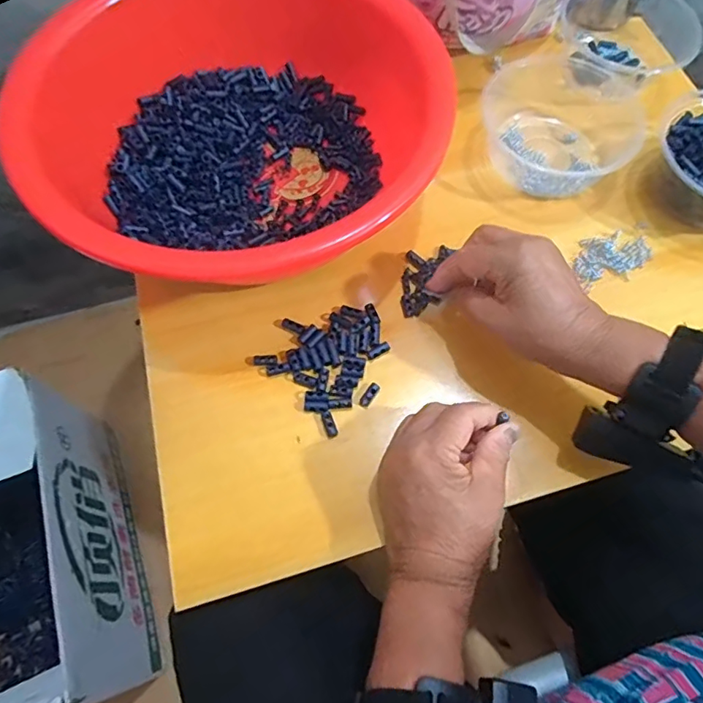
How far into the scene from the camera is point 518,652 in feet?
2.498

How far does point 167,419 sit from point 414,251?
0.243 meters

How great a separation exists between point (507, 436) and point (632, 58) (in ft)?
1.473

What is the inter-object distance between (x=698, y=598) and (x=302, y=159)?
48.5cm

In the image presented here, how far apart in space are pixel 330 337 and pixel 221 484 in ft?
0.449

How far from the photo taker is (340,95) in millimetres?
502

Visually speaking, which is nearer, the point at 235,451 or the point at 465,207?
the point at 235,451

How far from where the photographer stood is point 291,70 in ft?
1.658

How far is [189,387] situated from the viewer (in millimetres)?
414

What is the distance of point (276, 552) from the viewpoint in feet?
1.200

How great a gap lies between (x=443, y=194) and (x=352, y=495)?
28.2 cm

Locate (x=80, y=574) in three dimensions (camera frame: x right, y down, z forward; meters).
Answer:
(-0.310, 0.255, 0.623)

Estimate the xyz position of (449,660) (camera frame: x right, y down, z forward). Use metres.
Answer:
(0.053, 0.166, 0.284)

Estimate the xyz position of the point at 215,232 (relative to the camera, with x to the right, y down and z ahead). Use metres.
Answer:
(-0.114, -0.101, 0.445)

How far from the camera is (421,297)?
0.435 m

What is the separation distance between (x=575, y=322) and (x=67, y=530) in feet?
1.973

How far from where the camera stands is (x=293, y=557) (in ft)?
1.197

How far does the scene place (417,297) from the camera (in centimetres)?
43.6

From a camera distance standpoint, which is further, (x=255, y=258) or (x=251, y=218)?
(x=251, y=218)

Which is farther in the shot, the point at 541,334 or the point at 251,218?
the point at 251,218

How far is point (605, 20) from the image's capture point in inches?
21.45

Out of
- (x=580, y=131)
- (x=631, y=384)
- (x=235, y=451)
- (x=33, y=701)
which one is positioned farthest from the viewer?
(x=33, y=701)

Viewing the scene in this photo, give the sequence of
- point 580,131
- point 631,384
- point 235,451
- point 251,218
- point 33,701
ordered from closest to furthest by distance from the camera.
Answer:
point 631,384 < point 235,451 < point 251,218 < point 580,131 < point 33,701
